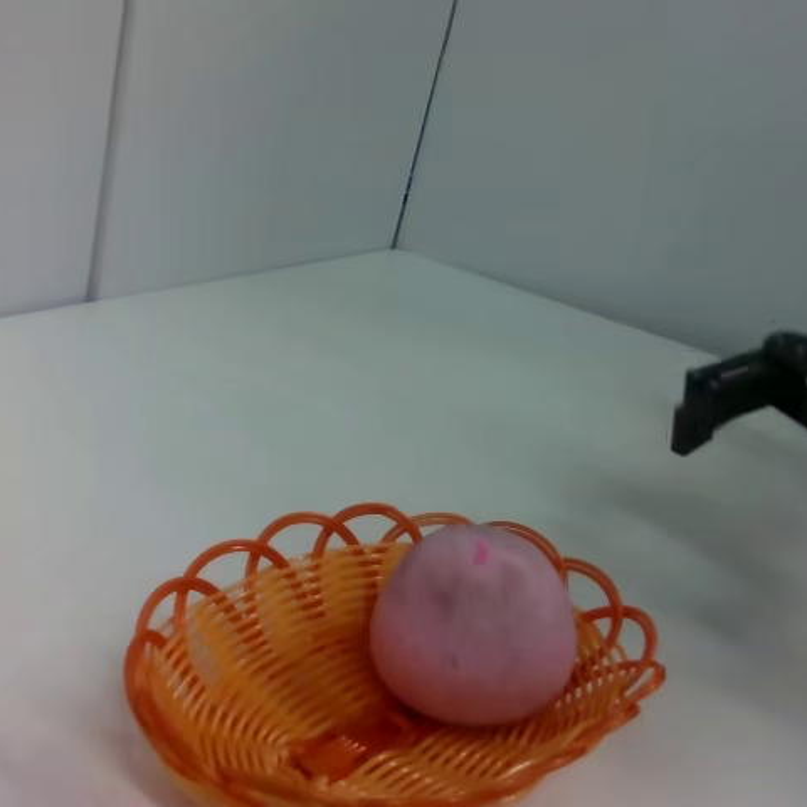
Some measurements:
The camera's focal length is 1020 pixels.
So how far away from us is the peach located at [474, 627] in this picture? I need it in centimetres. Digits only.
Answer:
29.3
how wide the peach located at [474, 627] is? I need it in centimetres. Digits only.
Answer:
6.1
